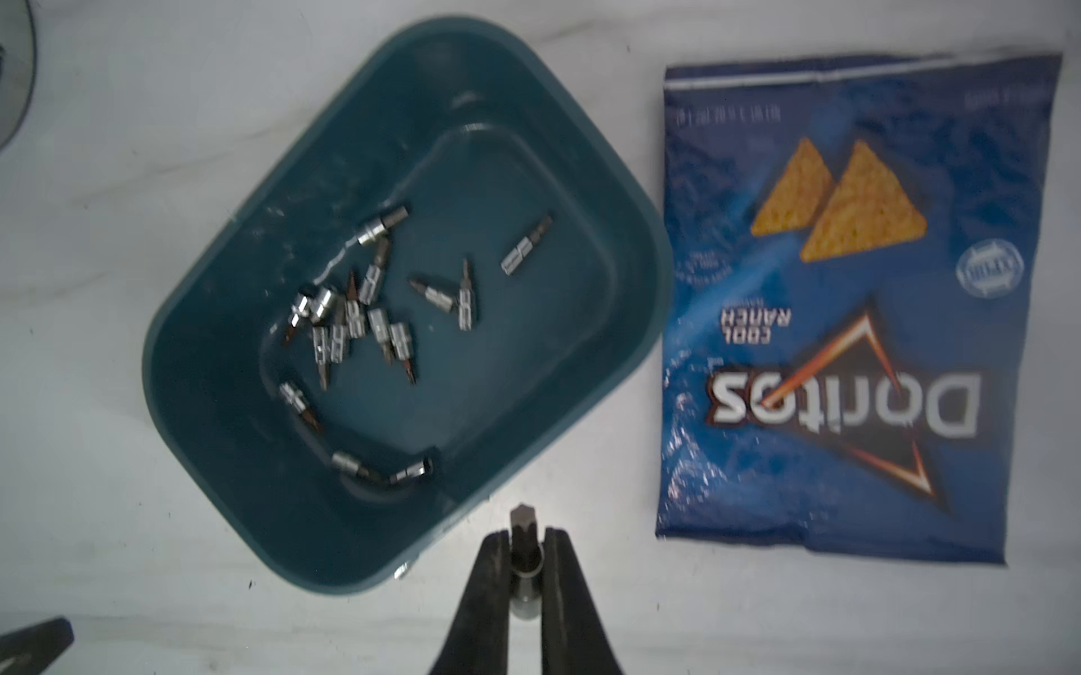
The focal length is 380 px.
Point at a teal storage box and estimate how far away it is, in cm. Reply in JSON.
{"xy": [456, 132], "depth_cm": 21.0}
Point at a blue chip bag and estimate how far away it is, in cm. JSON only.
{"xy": [853, 174], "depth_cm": 18.4}
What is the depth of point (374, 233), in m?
0.222
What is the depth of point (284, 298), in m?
0.229
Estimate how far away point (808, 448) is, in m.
0.195
